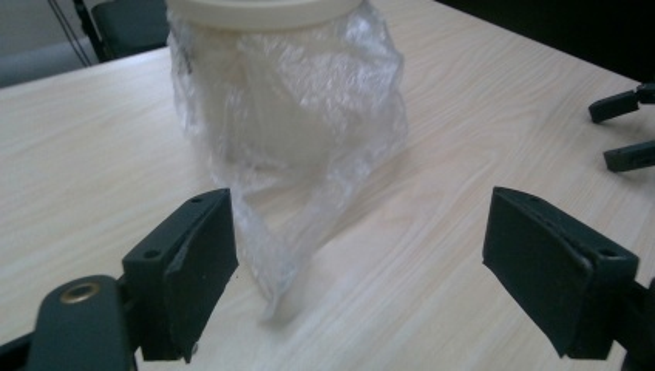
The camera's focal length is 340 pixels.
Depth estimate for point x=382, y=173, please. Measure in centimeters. Point x=382, y=173 sits about 29.4 cm away.
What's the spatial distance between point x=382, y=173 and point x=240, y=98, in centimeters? They're about 13.7 cm apart.
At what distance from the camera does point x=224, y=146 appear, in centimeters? 25.5 cm or so.
